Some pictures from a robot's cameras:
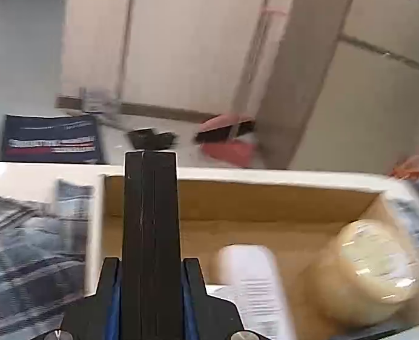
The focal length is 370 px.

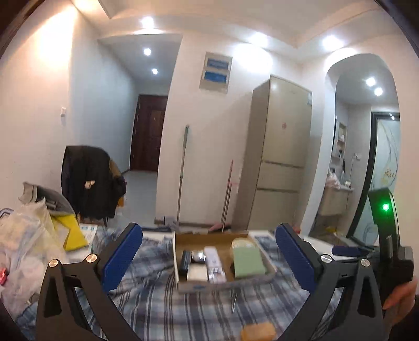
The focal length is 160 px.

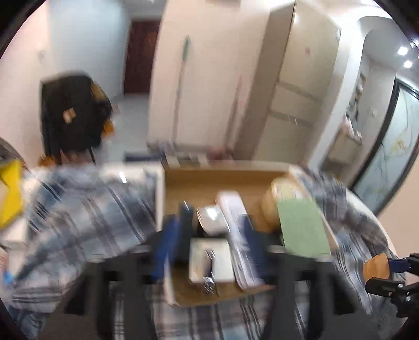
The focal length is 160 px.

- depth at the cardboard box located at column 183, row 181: 9.8 inches.
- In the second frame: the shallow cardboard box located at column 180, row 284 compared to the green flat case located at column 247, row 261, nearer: The shallow cardboard box.
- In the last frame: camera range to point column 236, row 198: 9.4 inches.
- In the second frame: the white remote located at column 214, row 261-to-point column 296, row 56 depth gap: 44.2 inches.
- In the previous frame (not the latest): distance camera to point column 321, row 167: 61.0 inches.
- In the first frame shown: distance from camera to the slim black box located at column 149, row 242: 4.4 inches.
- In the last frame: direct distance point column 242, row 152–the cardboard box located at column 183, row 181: 54.1 inches.
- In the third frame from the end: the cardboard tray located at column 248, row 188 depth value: 10.3 inches.
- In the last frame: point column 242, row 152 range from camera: 61.0 inches.
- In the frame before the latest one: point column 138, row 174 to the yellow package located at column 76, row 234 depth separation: 143.3 inches.
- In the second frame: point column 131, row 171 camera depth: 161.3 inches.
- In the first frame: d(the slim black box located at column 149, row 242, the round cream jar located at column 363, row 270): 6.5 inches.
